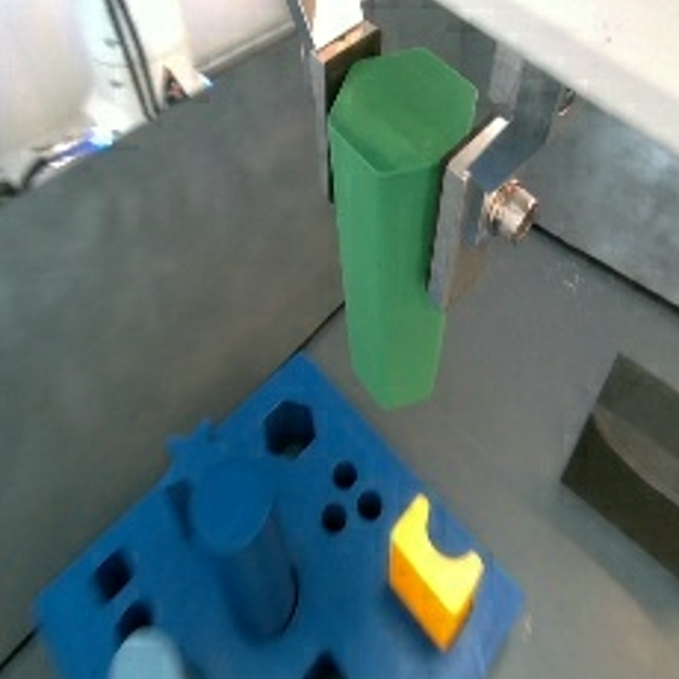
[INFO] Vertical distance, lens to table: 361 millimetres
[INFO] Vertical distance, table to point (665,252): 34 millimetres
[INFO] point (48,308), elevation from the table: 113 millimetres
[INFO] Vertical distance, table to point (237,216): 92 millimetres
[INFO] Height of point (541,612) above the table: 0 millimetres
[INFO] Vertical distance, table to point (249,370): 19 millimetres
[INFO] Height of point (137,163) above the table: 145 millimetres
